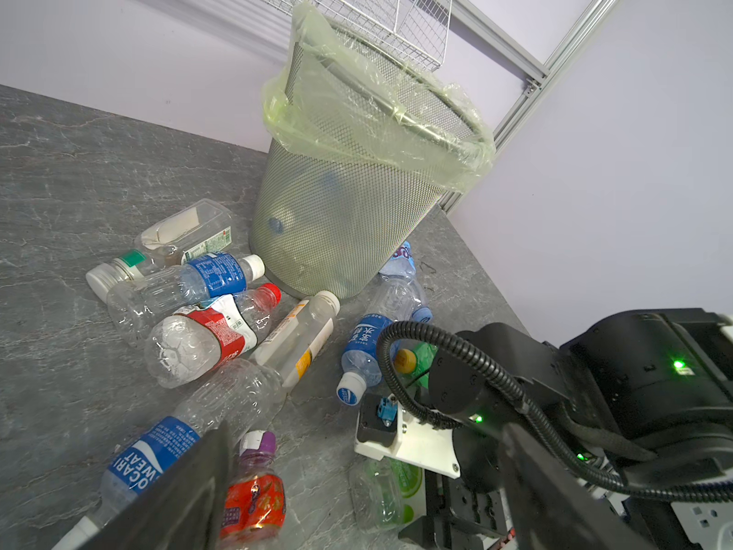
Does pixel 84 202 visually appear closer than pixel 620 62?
Yes

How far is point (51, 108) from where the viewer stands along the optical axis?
44.6 centimetres

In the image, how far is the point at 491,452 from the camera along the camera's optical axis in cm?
25.0

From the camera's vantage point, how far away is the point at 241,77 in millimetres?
555

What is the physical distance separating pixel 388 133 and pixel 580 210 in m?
0.680

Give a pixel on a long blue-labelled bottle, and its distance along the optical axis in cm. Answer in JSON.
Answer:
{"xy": [154, 458], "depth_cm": 22.1}

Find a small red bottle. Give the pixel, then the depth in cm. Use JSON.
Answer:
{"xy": [252, 494], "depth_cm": 25.0}

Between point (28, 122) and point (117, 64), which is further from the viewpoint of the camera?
point (117, 64)

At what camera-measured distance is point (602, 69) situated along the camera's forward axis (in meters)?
0.720

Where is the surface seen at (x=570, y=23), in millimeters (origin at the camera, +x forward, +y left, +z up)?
(729, -475, 550)

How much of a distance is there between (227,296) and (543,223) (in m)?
0.790

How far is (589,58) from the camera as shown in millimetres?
740

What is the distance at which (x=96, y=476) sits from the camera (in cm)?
24.4

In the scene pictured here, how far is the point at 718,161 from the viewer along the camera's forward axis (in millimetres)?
580

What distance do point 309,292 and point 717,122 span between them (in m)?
0.789

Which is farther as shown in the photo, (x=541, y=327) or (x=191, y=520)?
(x=541, y=327)

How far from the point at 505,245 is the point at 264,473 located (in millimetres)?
826

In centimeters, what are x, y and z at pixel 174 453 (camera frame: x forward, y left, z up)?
(22.7, 14.3, -12.4)

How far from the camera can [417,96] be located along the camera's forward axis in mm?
473
